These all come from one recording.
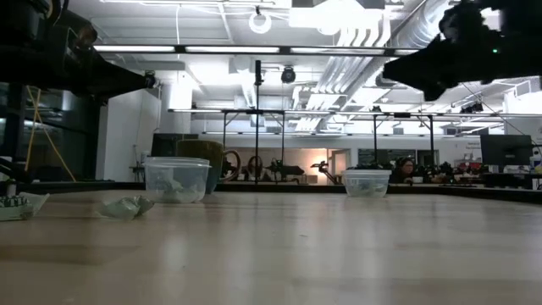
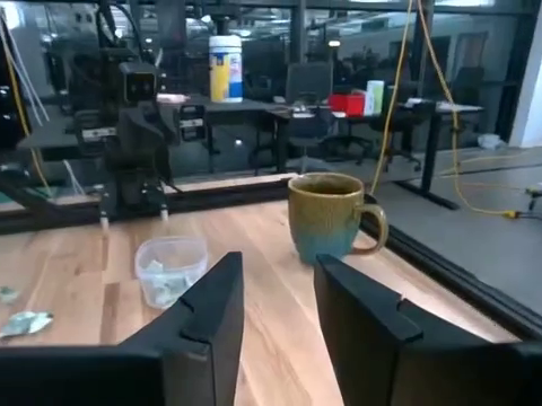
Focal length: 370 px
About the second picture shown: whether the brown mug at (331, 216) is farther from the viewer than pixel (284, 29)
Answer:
No
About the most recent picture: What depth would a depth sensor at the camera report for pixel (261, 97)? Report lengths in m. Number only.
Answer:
3.48
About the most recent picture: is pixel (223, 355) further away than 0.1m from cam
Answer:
No
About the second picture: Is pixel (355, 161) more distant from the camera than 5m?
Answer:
No
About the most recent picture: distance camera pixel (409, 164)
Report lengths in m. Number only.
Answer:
4.02
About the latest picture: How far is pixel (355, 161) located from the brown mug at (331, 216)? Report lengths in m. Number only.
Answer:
3.76
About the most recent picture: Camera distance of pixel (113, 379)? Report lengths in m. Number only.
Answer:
0.04
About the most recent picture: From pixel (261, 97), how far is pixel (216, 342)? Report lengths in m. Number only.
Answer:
3.57
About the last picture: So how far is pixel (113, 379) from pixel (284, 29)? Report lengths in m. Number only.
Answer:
3.83
